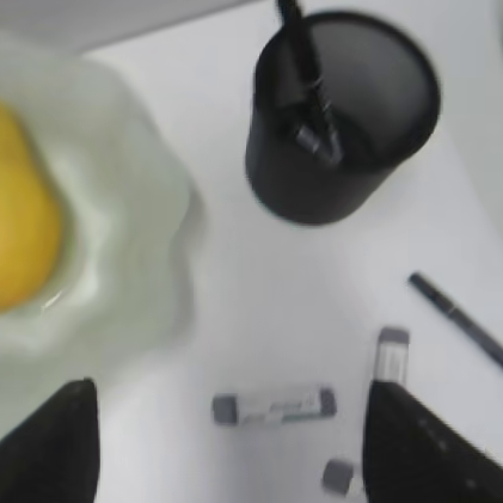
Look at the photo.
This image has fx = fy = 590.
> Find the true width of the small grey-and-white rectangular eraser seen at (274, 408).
Just about 1.8 centimeters.
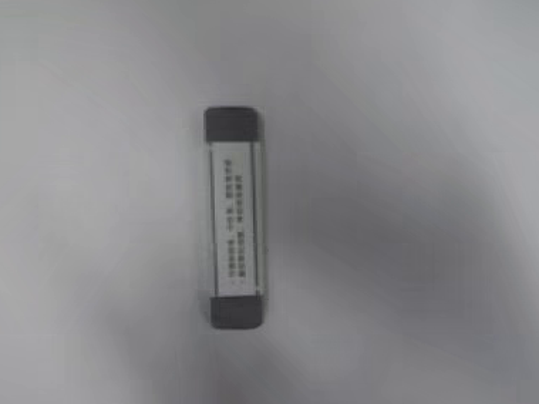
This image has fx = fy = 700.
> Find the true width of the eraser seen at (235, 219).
Just about 1.6 centimeters.
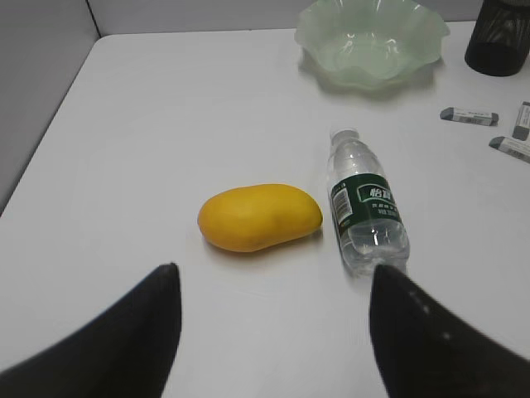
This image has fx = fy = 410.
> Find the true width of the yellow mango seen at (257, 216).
Just about 6.2 centimeters.
